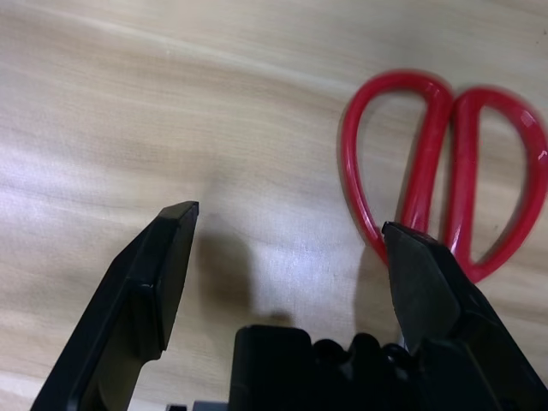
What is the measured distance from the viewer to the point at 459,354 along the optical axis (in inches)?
2.58

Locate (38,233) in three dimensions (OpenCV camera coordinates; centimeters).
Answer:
(-9.0, 1.0, 13.1)

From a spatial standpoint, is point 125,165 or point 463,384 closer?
point 463,384

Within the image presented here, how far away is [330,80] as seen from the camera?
0.141 meters

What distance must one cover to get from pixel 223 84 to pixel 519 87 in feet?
0.410

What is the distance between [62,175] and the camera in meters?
0.133

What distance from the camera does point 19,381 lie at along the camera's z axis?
12.0cm

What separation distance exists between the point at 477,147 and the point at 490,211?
0.088 feet

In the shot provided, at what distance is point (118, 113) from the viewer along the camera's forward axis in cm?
13.7

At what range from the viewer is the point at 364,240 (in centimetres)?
13.4

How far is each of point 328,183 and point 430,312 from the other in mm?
64

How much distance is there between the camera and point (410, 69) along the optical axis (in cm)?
14.2

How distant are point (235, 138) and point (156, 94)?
38mm

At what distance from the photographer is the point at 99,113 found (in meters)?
0.137

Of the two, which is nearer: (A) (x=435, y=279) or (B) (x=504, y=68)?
(A) (x=435, y=279)

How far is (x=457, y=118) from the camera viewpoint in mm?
139

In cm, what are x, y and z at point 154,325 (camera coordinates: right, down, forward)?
(-2.8, 2.8, 8.1)

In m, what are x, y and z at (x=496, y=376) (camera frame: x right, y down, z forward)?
(0.047, 0.035, 0.070)

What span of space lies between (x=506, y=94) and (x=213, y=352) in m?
0.159

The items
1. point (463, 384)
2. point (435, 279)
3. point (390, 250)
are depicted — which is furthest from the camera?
point (390, 250)

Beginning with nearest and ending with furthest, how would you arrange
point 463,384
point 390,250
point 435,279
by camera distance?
point 463,384, point 435,279, point 390,250

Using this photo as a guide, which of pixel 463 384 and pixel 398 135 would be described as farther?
pixel 398 135

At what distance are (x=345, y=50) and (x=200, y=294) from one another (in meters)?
0.118
